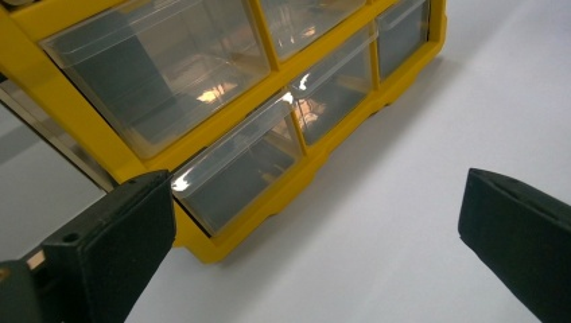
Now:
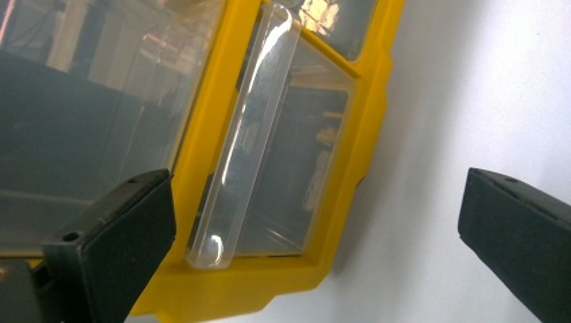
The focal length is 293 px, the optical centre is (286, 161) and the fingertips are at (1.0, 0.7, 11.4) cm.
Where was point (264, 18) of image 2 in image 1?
[281, 93]
